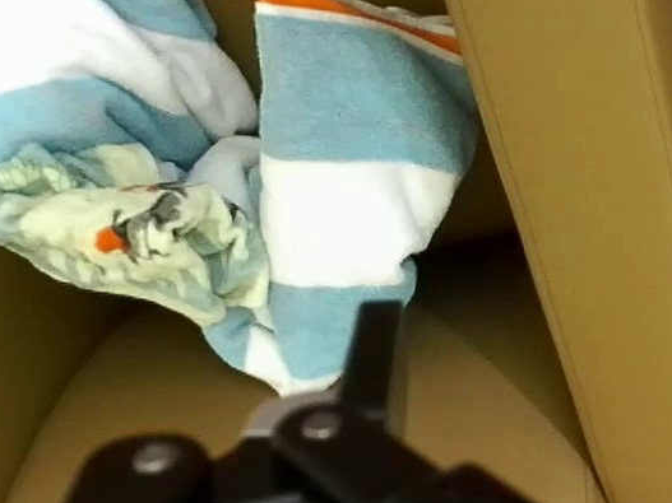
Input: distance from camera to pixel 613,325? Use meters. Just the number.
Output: 0.580
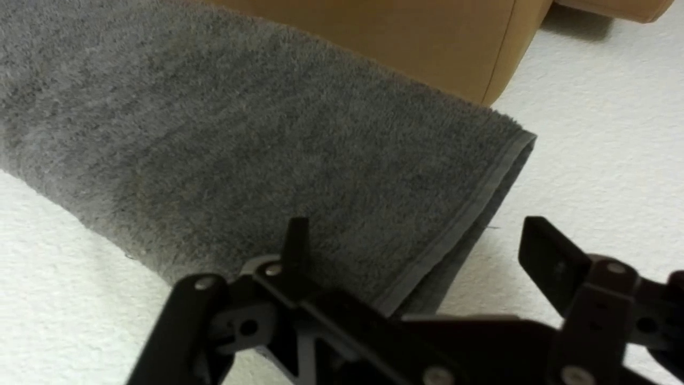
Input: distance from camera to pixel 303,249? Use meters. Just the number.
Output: 0.131
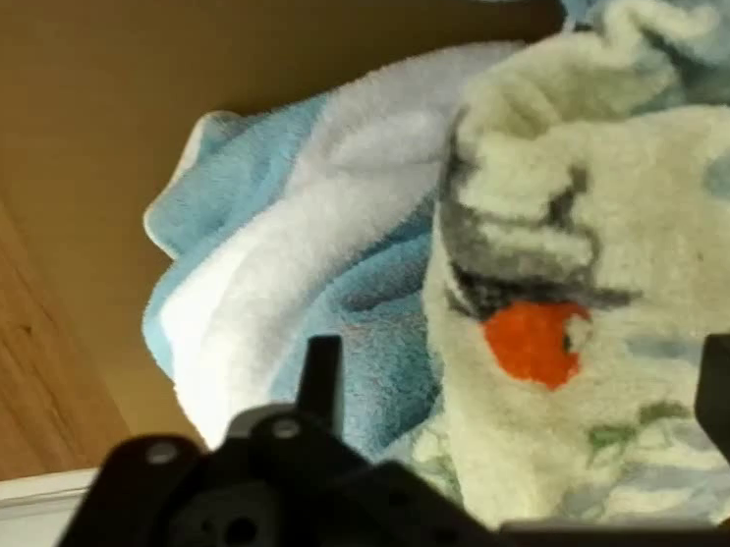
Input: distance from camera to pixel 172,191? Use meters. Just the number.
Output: 0.345
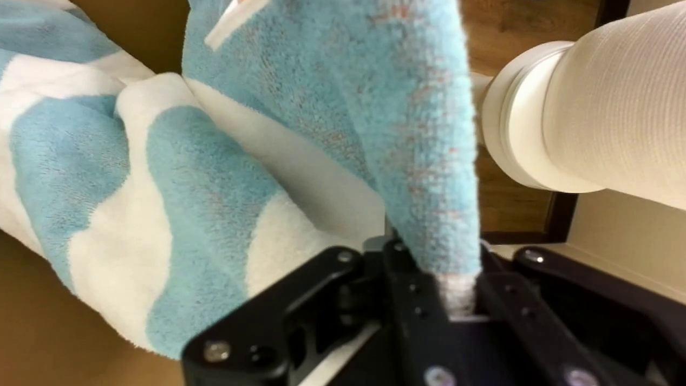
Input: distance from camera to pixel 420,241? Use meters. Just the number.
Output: 0.120
